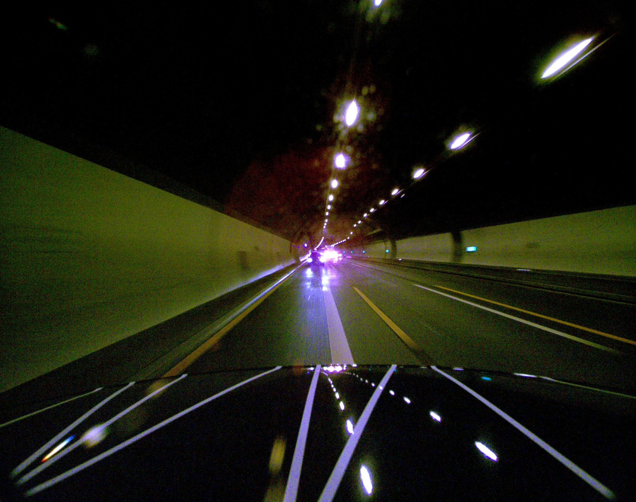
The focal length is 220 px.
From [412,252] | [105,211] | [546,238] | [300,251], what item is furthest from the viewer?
[300,251]

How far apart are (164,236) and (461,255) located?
22470mm

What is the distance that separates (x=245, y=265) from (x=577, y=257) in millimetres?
16760

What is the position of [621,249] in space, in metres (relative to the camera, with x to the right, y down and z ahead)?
(13.08, -0.17, 9.65)

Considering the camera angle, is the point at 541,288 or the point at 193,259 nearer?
the point at 193,259

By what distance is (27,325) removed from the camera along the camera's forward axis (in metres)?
2.81

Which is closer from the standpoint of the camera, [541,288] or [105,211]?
[105,211]

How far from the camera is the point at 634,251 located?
30.4 feet

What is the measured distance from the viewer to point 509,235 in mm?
15214

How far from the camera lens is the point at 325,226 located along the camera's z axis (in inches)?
1909

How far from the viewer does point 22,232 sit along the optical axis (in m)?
2.85

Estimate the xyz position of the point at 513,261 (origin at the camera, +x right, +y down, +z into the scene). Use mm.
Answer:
(12988, 550, 14911)

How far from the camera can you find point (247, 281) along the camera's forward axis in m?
10.7

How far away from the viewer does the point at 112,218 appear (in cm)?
406

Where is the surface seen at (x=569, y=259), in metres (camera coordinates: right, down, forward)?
(13.01, 0.32, 11.63)

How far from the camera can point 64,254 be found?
10.9 ft

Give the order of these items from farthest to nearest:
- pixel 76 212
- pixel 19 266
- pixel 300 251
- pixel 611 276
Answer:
pixel 300 251 > pixel 611 276 > pixel 76 212 > pixel 19 266

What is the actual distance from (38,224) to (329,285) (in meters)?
9.54

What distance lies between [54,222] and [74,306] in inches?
49.2

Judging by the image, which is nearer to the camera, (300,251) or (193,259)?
(193,259)

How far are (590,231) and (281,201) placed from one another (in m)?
16.2

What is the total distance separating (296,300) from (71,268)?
217 inches

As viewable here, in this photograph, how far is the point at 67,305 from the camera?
3276 millimetres
